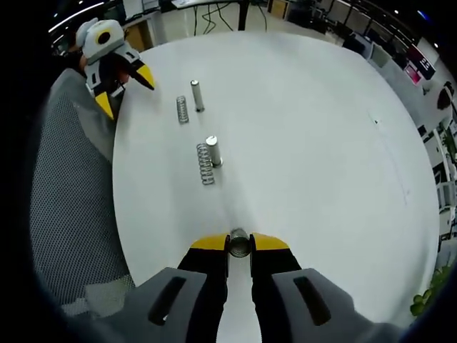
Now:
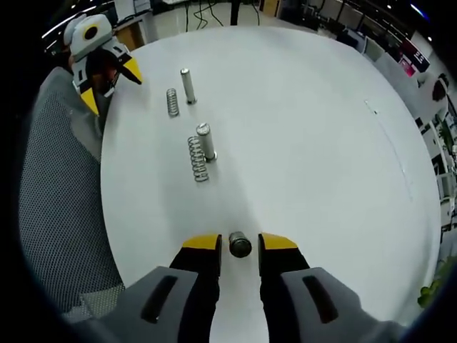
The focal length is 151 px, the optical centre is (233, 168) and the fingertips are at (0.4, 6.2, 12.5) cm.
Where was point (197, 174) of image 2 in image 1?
[204, 178]
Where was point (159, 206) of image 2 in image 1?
[169, 207]
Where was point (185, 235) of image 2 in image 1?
[193, 236]
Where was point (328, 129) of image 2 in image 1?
[328, 138]
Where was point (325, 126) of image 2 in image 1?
[325, 135]
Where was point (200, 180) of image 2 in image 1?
[207, 183]
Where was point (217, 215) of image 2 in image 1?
[222, 217]
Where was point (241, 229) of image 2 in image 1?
[242, 230]
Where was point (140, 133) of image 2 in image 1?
[151, 137]
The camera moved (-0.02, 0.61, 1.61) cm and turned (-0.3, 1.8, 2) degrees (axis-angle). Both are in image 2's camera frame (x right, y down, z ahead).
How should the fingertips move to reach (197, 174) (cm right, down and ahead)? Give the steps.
In image 1: (204, 178)
Lens distortion: small
Without the rotation = (204, 178) rotated by (0.3, -1.8, -2) degrees = (199, 178)
Shift in y = 178 - 174 = 4 px, too small to triangulate
Estimated depth ≈ 16.7 cm
Right of the camera = (x - centre x) × depth / focal length = (197 - 233) × 16.7 / 151 = -4.0 cm
Down from the camera = (y - centre y) × depth / focal length = (174 - 168) × 16.7 / 151 = 0.7 cm
From the fingertips = (right, down, depth) - fingertips = (-4.0, 0.7, 16.7) - (0.4, 6.2, 12.5) = (-4.4, -5.5, 4.2) cm
Between the fingers? no
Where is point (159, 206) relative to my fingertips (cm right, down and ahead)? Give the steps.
In image 1: (169, 207)
Lens distortion: too large to triangulate
Estimated depth ≈ 15.1 cm
Right of the camera ≈ -8.2 cm
Down from the camera ≈ 4.3 cm
From the fingertips = (right, down, depth) - fingertips = (-8.2, 4.3, 15.1) - (0.4, 6.2, 12.5) = (-8.6, -1.9, 2.6) cm
Between the fingers? no
